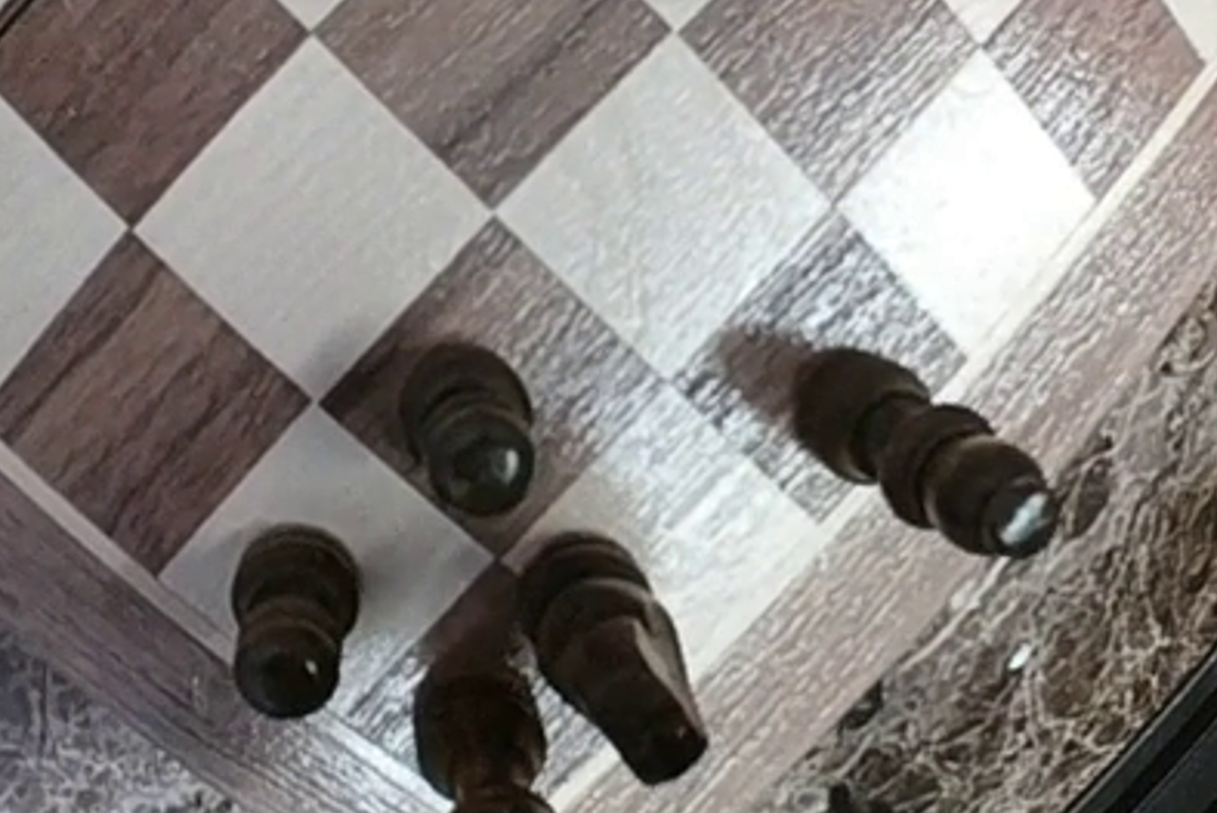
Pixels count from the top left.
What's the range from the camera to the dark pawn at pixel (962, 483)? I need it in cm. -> ~10.2cm
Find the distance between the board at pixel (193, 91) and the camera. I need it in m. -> ~0.111m
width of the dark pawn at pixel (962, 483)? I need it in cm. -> ~1.3cm
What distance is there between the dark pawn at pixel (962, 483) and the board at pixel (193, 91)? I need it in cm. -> ~9.3cm
